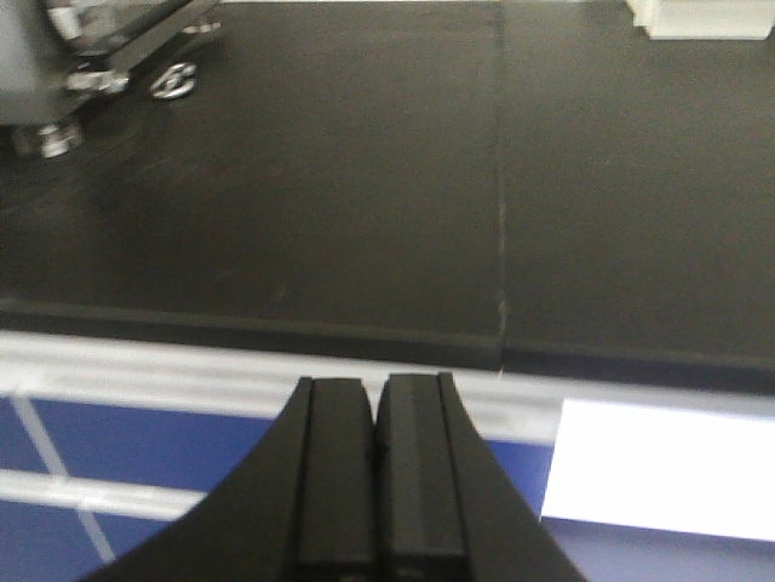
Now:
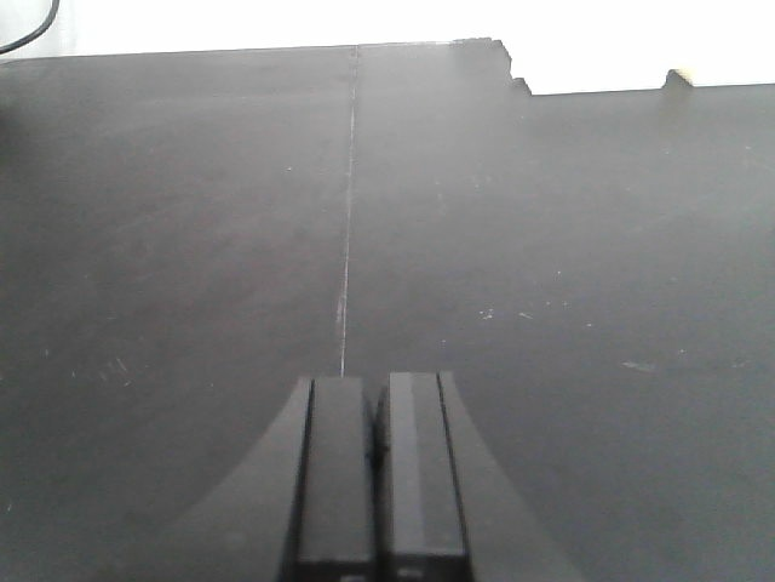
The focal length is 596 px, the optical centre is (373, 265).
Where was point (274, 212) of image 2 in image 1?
[441, 103]
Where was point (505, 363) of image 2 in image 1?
[618, 187]
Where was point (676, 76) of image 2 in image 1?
out of view
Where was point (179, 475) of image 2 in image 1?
[400, 221]
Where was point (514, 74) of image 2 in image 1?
[635, 24]
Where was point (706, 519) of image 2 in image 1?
[752, 263]
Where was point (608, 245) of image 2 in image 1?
[705, 133]
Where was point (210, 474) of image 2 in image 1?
[419, 222]
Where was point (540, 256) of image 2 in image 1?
[650, 136]
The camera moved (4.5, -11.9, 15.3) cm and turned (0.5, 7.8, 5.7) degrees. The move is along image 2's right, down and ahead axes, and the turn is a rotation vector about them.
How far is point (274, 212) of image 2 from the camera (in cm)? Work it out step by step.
In image 1: (441, 103)
Lens distortion: small
Corrected for the turn = (441, 103) rotated by (-0.5, -7.8, -5.7) degrees = (344, 107)
Shift in y = 107 - 212 = -105 px
Pixels from centre = 107 - 265 = -158 px
Depth = (focal length · move down - pixels from centre · move ahead) / shift = (596 · (-11.9) - (-158) · 15.3) / (-105) = (-7092.4 - (-2417.4)) / (-105) = -4675 / (-105) = 44.5 cm
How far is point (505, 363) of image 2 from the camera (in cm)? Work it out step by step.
In image 1: (618, 187)
Lens distortion: small
Corrected for the turn = (618, 187) rotated by (-0.5, -7.8, -5.7) degrees = (519, 177)
Shift in y = 177 - 363 = -186 px
Pixels from centre = 177 - 265 = -88 px
Depth = (focal length · move down - pixels from centre · move ahead) / shift = (596 · (-11.9) - (-88) · 15.3) / (-186) = (-7092.4 - (-1346.4)) / (-186) = -5746 / (-186) = 30.9 cm
